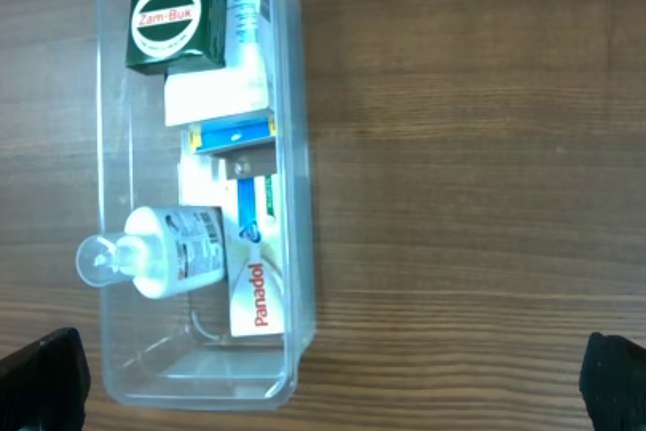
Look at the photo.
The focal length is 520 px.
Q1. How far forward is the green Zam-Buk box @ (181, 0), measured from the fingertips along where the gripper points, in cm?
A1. Approx. 28.7 cm.

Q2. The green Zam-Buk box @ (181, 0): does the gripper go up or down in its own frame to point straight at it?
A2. In the gripper frame, the vertical direction toward the green Zam-Buk box @ (181, 0) is up.

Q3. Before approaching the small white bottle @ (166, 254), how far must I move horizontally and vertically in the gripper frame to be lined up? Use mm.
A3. In the end effector's frame, pointing the fingers straight at the small white bottle @ (166, 254) calls for a shift of 119 mm left and 121 mm down.

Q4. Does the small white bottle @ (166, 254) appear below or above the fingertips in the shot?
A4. The small white bottle @ (166, 254) appears above the fingertips in the shot.

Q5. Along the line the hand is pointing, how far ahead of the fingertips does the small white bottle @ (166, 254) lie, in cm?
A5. The small white bottle @ (166, 254) is 20.9 cm ahead.

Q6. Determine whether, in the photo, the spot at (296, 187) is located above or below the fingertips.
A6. In the photo, the spot at (296, 187) is above the fingertips.

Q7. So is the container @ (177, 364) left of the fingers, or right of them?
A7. Hmm, left.

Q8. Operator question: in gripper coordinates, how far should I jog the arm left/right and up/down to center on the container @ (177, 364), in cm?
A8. The in-plane displacement from the gripper axis to the container @ (177, 364) amounts to 12.9 cm left and 22.5 cm down.

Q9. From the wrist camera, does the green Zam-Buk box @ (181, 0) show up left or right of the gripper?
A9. Left, judging by the image.

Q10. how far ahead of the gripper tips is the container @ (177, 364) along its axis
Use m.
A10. Estimated 0.217 m.

